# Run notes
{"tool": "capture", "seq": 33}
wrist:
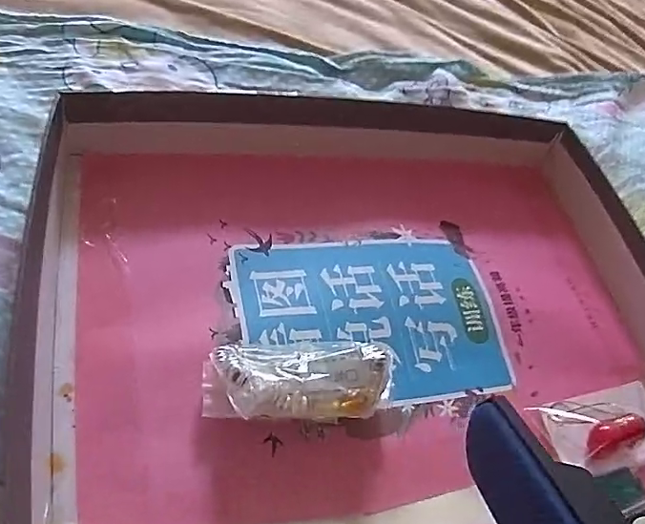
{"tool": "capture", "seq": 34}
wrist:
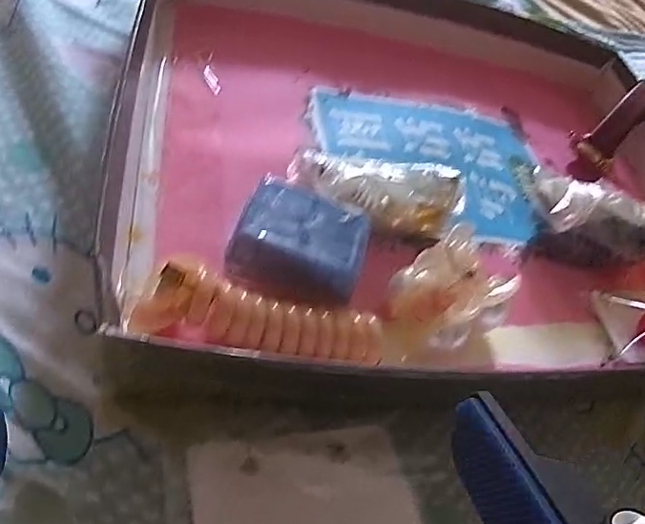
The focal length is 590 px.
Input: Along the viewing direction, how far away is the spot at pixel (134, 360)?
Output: 5.7 inches.
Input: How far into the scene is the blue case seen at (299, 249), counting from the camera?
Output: 7.2 inches.
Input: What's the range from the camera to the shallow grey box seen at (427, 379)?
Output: 6.3 inches.
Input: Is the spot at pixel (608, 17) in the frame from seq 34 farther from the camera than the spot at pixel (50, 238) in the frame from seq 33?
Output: Yes.
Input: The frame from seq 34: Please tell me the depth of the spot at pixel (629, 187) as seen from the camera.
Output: 12.5 inches.
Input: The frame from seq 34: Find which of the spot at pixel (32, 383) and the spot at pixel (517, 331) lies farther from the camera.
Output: The spot at pixel (517, 331).
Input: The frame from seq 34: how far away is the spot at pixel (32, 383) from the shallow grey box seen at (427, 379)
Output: 4.5 inches.
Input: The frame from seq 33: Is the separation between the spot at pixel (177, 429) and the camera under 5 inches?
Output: No.
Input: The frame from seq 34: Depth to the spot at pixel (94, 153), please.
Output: 8.0 inches.
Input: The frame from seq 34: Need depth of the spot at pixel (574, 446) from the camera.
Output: 8.1 inches.
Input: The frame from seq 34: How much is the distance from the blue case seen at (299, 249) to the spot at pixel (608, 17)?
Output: 17.9 inches.
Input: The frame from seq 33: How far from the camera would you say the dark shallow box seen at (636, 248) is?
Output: 11.7 inches.
